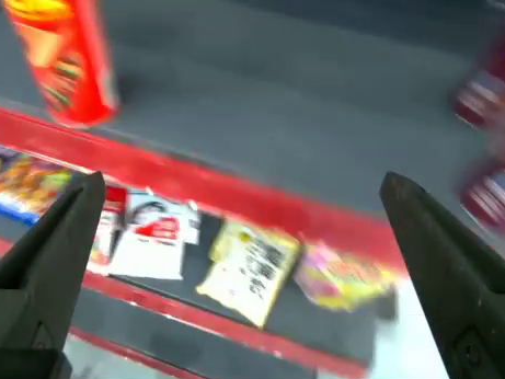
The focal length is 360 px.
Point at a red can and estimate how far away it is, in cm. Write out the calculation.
Position in the image: (61, 60)
Endpoints: (30, 67), (107, 47)
Apparent span = sqrt((107 - 30)^2 + (67 - 47)^2) = 80 px
Physical span: about 6.1 cm
Distance = focal length * physical span / apparent span = 360 * 6.1 / 80 = 27.4 cm
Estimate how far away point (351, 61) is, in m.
0.43
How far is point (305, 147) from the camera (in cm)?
33.9
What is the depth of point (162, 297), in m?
0.68
